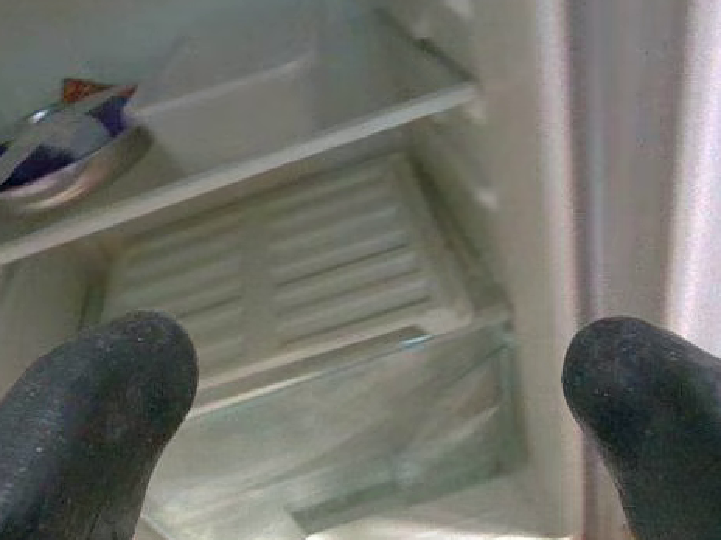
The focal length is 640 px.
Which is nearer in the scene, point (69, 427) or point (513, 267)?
point (69, 427)

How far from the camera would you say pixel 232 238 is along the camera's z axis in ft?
2.035

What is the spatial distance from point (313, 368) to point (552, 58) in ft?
0.954

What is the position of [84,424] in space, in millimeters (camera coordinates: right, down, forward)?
(-30, 17, 66)

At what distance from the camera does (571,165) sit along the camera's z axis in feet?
0.985

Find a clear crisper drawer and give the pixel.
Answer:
(337, 449)

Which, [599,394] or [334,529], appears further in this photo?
[334,529]

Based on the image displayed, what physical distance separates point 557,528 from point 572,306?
306 mm

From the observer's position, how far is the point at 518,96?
327 mm

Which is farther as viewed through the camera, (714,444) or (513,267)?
(513,267)

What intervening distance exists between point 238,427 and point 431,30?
0.335 metres

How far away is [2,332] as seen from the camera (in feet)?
1.577

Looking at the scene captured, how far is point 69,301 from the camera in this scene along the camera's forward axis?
0.593 metres

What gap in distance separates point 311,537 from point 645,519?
59.8 centimetres

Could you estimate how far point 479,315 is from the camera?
48.2 centimetres

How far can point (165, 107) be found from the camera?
1.203 ft

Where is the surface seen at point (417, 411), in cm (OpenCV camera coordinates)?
(4.9, 12.4, 54.1)

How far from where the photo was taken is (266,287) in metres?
0.546
